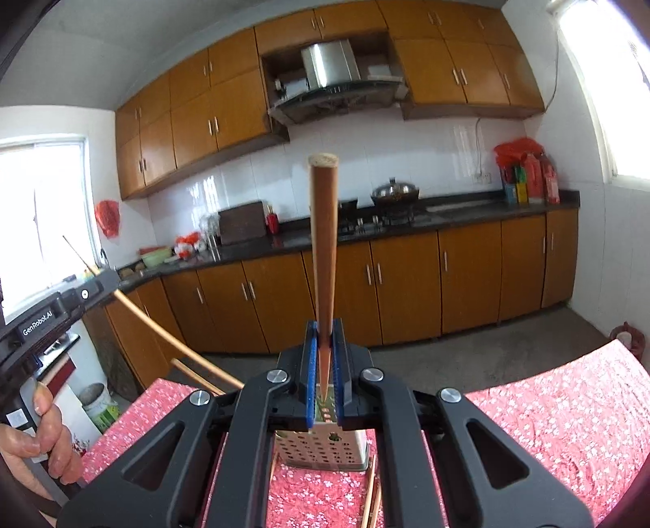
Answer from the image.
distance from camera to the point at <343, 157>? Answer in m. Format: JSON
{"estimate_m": 1.74}
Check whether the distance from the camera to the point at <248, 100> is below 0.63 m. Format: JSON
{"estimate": false}
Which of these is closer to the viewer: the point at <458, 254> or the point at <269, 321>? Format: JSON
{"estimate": "point at <458, 254>"}
